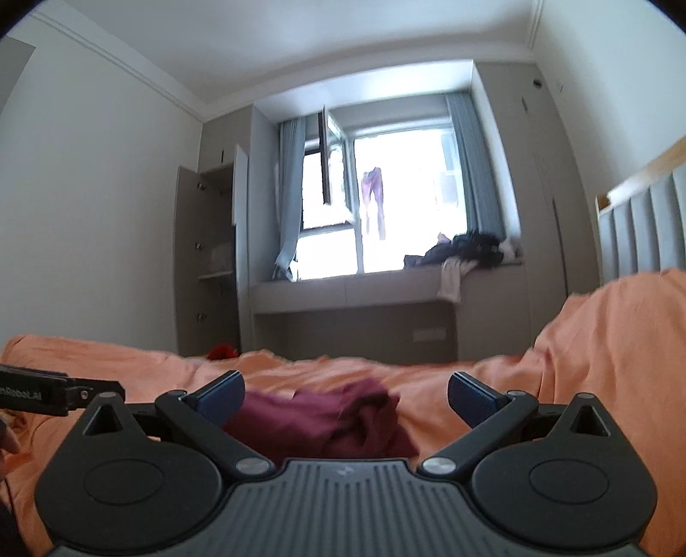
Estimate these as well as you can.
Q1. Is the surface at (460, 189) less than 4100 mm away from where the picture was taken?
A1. yes

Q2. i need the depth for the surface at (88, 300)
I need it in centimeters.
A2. 139.6 cm

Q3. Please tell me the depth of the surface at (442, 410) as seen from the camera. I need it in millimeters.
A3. 427 mm

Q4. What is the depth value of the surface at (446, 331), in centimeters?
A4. 230.6 cm

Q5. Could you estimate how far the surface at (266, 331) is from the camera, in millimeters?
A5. 2290 mm

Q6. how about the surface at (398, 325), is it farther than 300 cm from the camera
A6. no

